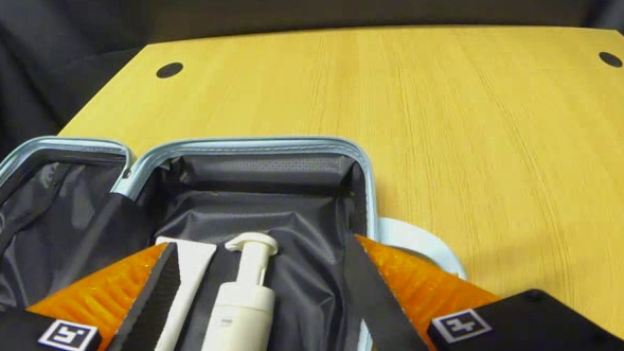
Question: distance from camera to the wooden table at (533, 158)? Round it.
Answer: Somewhere near 37 centimeters.

Question: Which lies at a shorter distance from the camera: the suitcase at (257, 163) or the white pump bottle at (234, 338)?
Answer: the white pump bottle

Question: Has the surface at (424, 108) got more than 30 centimeters of space between it and the camera? Yes or no?
Answer: yes

Question: Report the depth value at the surface at (96, 81). Round it.
Answer: About 72 centimeters from the camera.

Question: Determine whether the surface at (125, 162) or the surface at (341, 47) is closer to the camera.
Answer: The closer one is the surface at (125, 162).

Question: does the camera sit more than 100 centimeters from the surface at (300, 39)
Yes or no?
Answer: no

Question: What distance separates the surface at (150, 121) from the camera? Round it.
Answer: Close to 49 centimeters.

